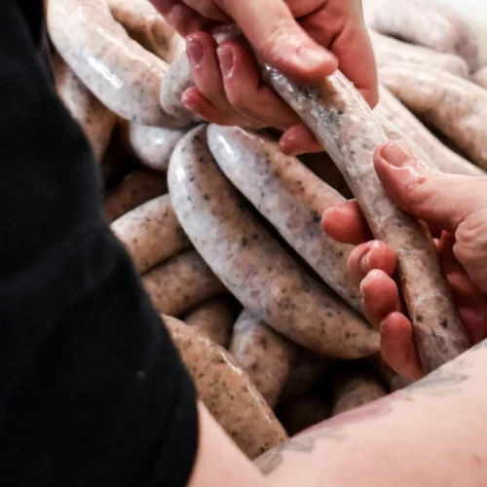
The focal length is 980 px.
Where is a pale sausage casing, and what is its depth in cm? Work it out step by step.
Position in the image: (377, 206)
Endpoints: (266, 66), (456, 355)
Span in the image = sqrt((456 - 266)**2 + (355 - 66)**2) = 346 px
Actual span ~ 19.0 cm
Distance from the camera = focal length * actual span / span in the image = 980 * 19.0 / 346 = 53.8 cm
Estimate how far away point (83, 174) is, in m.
0.338
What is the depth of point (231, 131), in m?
0.715
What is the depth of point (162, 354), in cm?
34.2
